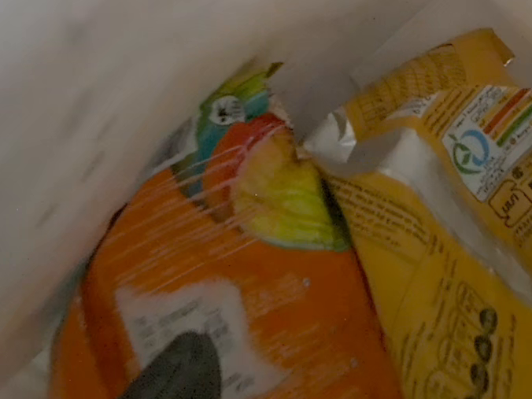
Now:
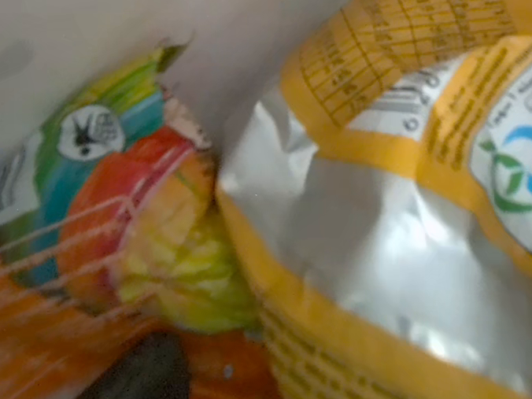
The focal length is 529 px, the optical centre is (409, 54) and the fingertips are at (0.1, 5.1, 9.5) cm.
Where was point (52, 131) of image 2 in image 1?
[206, 109]
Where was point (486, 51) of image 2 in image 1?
[451, 91]
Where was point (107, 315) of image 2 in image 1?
[225, 223]
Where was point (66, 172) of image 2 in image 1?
[212, 131]
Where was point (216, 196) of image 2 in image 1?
[297, 155]
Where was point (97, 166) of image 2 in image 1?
[229, 128]
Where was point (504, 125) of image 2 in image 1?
[461, 129]
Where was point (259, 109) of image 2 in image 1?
[330, 116]
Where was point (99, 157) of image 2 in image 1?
[230, 123]
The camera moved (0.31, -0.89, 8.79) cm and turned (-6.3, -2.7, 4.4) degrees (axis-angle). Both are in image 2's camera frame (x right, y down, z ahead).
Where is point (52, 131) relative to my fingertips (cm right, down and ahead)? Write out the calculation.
Match in image 1: (206, 109)
Lens distortion: small
Without the rotation = (206, 109) rotated by (6.3, 2.7, -4.4) degrees = (238, 64)
Shift in x = 238 - 52 = 186 px
Pixels from centre = 238 - 409 = -171 px
Depth = (focal length * move right - pixels from centre * move ahead) / shift = (529 * 0.31 - (-171) * 8.79) / 186 = (163.99 - (-1503.09)) / 186 = 1667.08 / 186 = 9.0 cm
Right of the camera = (x - centre x) * depth / focal length = (52 - 409) * 9.0 / 529 = -6.1 cm
Down from the camera = (y - centre y) * depth / focal length = (131 - 54) * 9.0 / 529 = 1.3 cm
From the fingertips = (right, down, depth) - fingertips = (-6.1, 1.3, 9.0) - (0.1, 5.1, 9.5) = (-6.2, -3.8, -0.5) cm
Between the fingers? no
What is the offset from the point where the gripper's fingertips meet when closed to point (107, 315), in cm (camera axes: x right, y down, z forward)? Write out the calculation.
Match in image 1: (225, 223)
Lens distortion: small
Without the rotation = (225, 223) rotated by (6.3, 2.7, -4.4) degrees = (268, 171)
Shift in x = 268 - 107 = 161 px
Pixels from centre = 268 - 409 = -141 px
Depth = (focal length * move right - pixels from centre * move ahead) / shift = (529 * 0.31 - (-141) * 8.79) / 161 = (163.99 - (-1239.39)) / 161 = 1403.38 / 161 = 8.7 cm
Right of the camera ~ -5.0 cm
Down from the camera ~ 4.0 cm
From the fingertips = (right, down, depth) - fingertips = (-5.0, 4.0, 8.7) - (0.1, 5.1, 9.5) = (-5.1, -1.1, -0.8) cm
Between the fingers? no
